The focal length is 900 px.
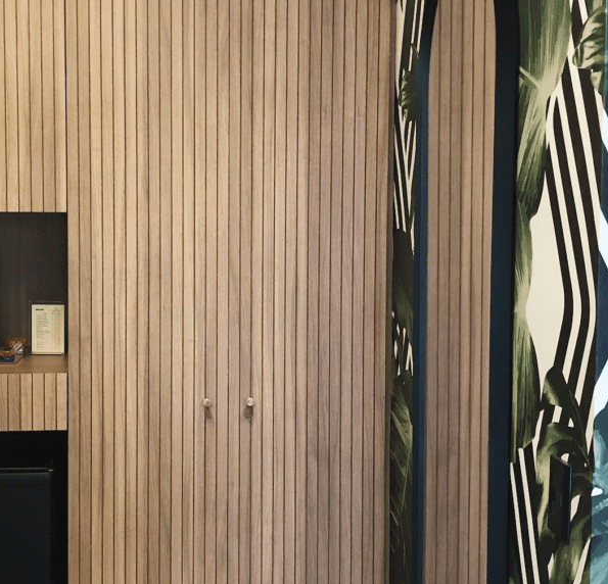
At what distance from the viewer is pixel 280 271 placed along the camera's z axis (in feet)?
8.19

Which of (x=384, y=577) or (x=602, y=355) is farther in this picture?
(x=384, y=577)

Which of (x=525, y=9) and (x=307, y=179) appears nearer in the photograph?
(x=525, y=9)

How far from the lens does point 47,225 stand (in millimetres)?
2779

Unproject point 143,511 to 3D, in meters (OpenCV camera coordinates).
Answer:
(-0.45, 0.61, 2.50)

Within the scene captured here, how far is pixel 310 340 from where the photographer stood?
252 cm

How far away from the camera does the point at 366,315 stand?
2537 mm

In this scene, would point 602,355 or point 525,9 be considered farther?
point 525,9

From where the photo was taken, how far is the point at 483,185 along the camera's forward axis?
1.76m

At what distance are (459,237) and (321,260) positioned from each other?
673 mm

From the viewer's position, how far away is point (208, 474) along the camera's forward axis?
251cm

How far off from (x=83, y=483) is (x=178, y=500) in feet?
0.88

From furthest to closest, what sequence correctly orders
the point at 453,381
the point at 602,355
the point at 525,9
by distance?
the point at 453,381 > the point at 525,9 > the point at 602,355

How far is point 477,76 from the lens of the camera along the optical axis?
5.88ft

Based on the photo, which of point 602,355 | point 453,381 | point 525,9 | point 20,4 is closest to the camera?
point 602,355

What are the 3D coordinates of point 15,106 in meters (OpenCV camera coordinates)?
(-0.78, -0.50, 2.38)

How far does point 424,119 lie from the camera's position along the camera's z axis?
2.16 m

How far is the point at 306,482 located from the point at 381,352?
421 mm

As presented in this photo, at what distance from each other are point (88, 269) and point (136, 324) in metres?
0.20

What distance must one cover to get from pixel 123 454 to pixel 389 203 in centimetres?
102

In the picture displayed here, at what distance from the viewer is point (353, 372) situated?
100 inches

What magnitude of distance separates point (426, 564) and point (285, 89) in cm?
128

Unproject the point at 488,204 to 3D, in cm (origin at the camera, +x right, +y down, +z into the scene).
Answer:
(35, -16, 172)
